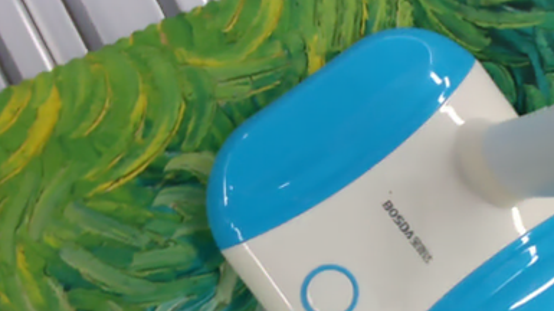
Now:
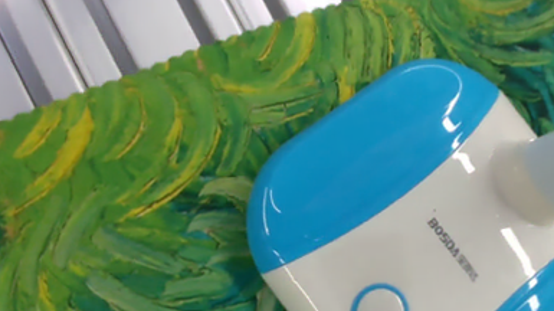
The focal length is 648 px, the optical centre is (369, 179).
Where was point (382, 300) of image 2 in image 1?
[331, 280]
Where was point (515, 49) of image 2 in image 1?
[504, 9]
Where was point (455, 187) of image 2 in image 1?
[416, 168]
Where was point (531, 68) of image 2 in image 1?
[520, 30]
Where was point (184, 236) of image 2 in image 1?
[150, 210]
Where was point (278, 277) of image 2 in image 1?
[237, 253]
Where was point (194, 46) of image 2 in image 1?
[158, 19]
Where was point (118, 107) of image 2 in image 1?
[84, 84]
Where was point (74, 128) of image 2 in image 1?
[43, 107]
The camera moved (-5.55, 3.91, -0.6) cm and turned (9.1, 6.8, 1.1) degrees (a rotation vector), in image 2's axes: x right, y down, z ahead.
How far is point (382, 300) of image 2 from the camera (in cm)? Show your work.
Same point in image 1: (331, 280)
Lens distortion: small
Corrected for the turn = (331, 280) rotated by (-9.1, -6.8, -1.1) degrees = (253, 393)
Shift in x = 253 − 382 = -129 px
Pixels from centre = 253 − 369 = -116 px
Depth = (focal length × move right − pixels from centre × move ahead) ÷ shift = (648 × (-5.55) − (-116) × (-0.6)) ÷ (-129) = (-3596.4 − 69.6) ÷ (-129) = -3666 ÷ (-129) = 28.4 cm
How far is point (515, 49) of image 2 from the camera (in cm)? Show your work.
Same point in image 1: (504, 9)
Lens distortion: small
Corrected for the turn = (504, 9) rotated by (-9.1, -6.8, -1.1) degrees = (420, 116)
Shift in x = 420 − 515 = -95 px
Pixels from centre = 420 − 369 = 51 px
Depth = (focal length × move right − pixels from centre × move ahead) ÷ shift = (648 × (-5.55) − 51 × (-0.6)) ÷ (-95) = (-3596.4 − (-30.6)) ÷ (-95) = -3565.8 ÷ (-95) = 37.5 cm
